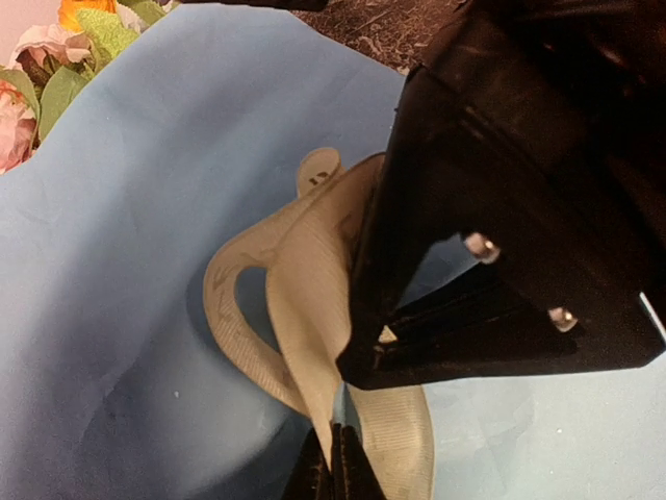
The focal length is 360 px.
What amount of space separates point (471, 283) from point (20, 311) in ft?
0.423

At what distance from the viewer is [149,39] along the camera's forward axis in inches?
5.14

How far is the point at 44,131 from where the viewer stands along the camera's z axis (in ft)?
0.379

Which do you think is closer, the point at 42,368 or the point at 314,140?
the point at 42,368

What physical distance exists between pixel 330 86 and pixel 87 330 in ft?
0.446

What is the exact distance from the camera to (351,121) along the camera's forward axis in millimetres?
142

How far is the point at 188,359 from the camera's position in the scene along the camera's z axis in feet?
0.312

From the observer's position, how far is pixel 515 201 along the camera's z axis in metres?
0.042

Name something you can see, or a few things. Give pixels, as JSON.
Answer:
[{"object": "cream ribbon", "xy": [302, 313]}]

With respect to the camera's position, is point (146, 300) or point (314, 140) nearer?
point (146, 300)

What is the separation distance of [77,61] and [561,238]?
0.740 ft

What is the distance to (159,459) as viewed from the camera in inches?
3.13

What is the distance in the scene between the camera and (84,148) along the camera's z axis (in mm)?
105

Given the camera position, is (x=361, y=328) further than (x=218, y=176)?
No

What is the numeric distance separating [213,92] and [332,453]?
0.445 ft

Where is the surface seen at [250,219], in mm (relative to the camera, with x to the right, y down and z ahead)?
(-24, -11, 115)

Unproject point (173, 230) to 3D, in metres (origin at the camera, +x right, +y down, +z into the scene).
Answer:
(-0.048, -0.007, 0.108)

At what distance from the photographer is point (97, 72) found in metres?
0.154
